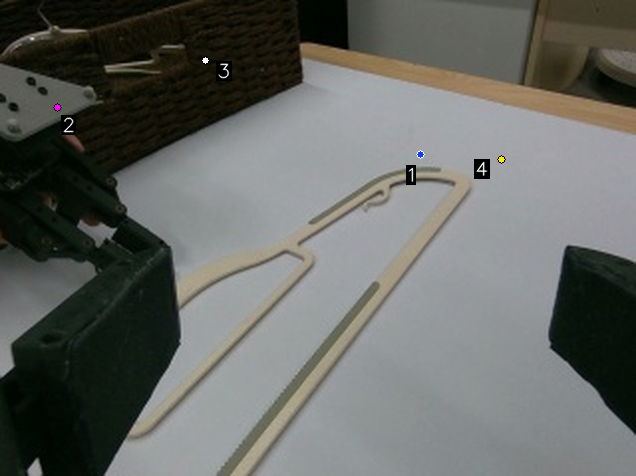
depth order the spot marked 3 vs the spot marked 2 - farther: the spot marked 3
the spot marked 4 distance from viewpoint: 360 mm
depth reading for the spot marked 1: 383 mm
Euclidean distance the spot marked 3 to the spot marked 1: 234 mm
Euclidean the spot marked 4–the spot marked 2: 325 mm
